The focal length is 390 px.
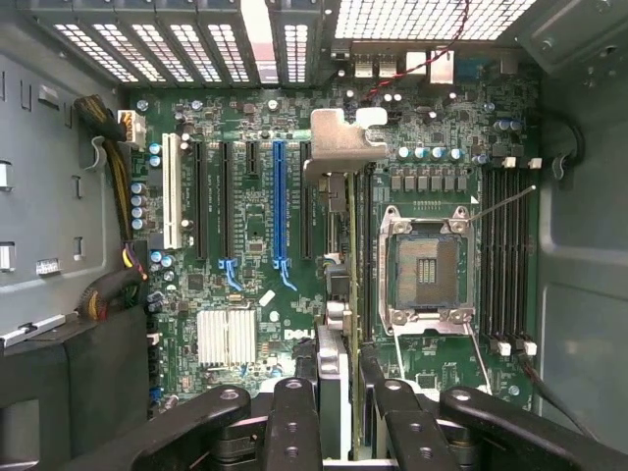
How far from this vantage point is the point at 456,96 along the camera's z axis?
0.30 meters

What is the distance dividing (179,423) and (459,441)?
0.07 m

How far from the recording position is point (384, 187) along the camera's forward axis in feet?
0.99

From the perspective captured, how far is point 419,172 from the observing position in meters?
0.30

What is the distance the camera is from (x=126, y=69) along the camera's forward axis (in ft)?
0.85

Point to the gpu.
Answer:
[343,147]

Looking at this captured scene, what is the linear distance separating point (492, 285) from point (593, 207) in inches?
3.52

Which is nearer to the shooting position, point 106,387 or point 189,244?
point 106,387

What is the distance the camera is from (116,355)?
0.770ft

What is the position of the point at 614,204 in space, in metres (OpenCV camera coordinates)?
(0.188, -0.022, 0.238)

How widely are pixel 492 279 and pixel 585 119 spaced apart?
130 millimetres

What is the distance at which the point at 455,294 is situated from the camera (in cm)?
30.6

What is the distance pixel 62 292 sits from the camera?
0.732 feet

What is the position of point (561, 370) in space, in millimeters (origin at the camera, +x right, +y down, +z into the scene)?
(185, 97, 284)

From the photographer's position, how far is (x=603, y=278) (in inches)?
9.64

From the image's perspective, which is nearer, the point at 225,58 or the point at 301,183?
the point at 225,58

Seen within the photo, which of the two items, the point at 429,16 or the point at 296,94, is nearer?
the point at 429,16

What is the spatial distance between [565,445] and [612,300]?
0.21 metres
